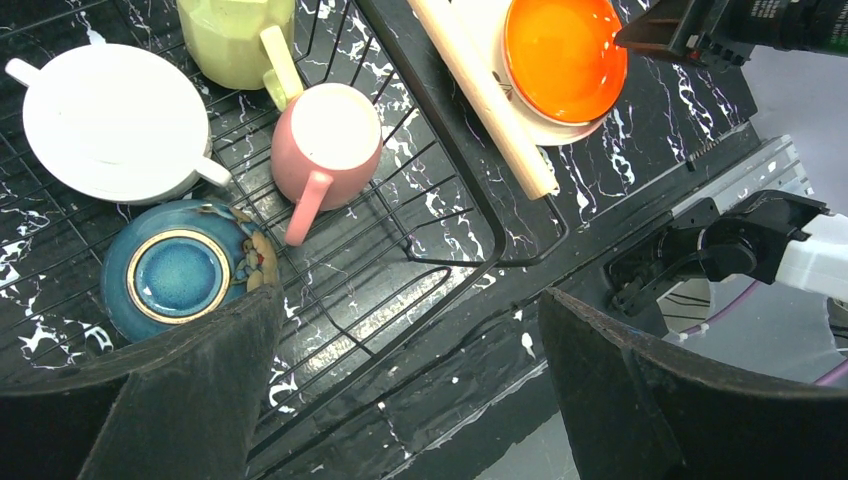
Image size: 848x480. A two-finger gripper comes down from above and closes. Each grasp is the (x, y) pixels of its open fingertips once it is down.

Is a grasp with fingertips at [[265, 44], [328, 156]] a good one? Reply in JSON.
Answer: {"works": false, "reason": "finger_hits_object"}

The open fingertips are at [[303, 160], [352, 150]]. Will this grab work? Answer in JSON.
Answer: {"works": false, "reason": "too_narrow"}

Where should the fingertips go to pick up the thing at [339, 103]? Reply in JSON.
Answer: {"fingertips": [[268, 175], [387, 161]]}

